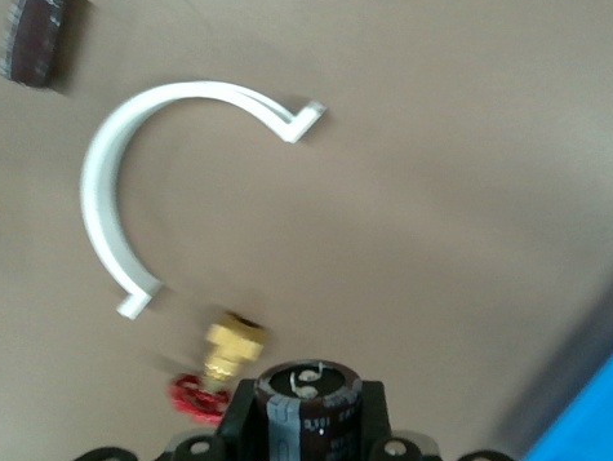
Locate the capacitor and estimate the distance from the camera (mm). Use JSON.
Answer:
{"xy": [307, 406], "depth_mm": 126}

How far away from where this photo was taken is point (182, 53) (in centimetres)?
32.3

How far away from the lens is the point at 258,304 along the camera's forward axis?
1.216 feet

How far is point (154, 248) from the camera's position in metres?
0.367

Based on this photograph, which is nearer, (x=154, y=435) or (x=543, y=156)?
(x=543, y=156)

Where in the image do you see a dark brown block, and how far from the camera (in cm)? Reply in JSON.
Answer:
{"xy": [34, 8], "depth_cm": 30.2}

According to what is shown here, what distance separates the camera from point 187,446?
0.120 metres

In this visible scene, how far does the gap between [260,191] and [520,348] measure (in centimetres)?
22.0

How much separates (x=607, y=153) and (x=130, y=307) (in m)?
0.335

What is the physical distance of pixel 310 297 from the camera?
1.195 ft

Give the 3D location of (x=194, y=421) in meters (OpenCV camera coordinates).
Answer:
(-0.091, 0.156, 0.412)

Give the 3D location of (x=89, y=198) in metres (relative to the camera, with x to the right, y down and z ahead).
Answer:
(-0.141, -0.021, 0.336)

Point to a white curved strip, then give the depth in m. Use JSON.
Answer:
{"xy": [98, 199], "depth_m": 0.341}

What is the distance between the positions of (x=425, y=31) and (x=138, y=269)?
0.251 meters

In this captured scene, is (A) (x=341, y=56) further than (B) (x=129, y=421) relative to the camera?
No

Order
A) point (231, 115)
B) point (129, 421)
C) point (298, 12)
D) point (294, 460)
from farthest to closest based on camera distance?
point (129, 421), point (231, 115), point (298, 12), point (294, 460)

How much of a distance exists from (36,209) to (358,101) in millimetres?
241

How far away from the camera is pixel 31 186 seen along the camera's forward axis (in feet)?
1.196

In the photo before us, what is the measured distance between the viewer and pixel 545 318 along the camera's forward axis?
346mm

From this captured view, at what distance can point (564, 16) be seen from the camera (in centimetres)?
28.7
